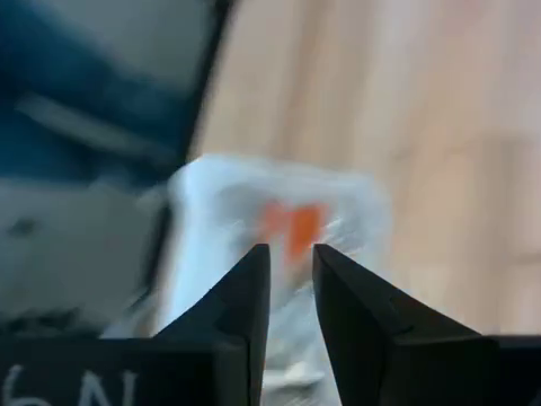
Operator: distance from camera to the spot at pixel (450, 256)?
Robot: 27.4 cm
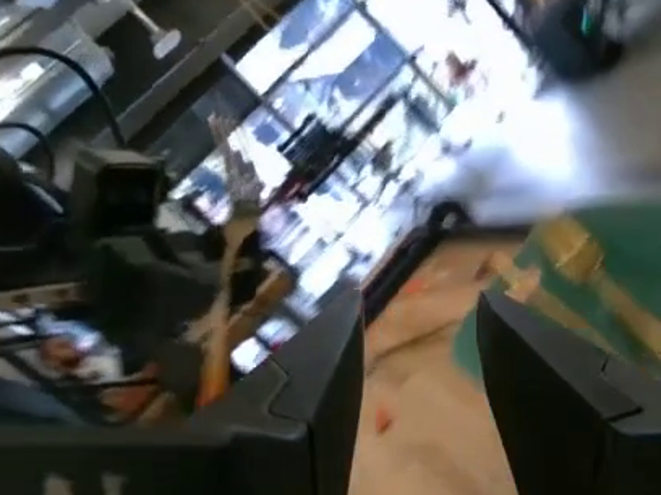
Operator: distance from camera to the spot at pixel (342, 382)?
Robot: 7.2 cm
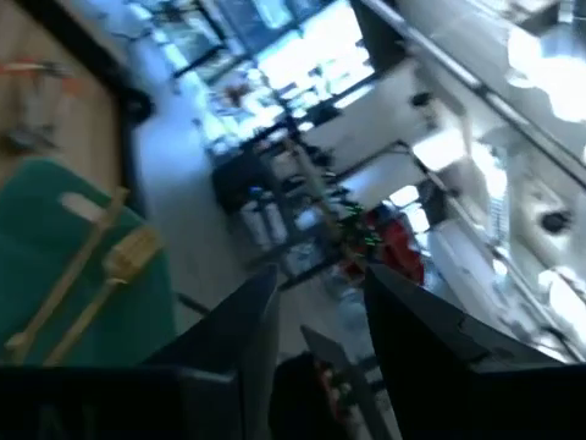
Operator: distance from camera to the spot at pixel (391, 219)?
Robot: 409.8 cm
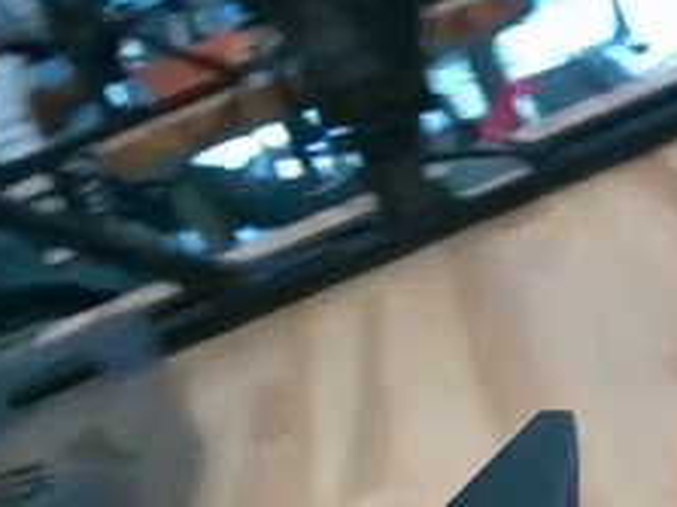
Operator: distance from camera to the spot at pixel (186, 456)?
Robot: 59.1 cm
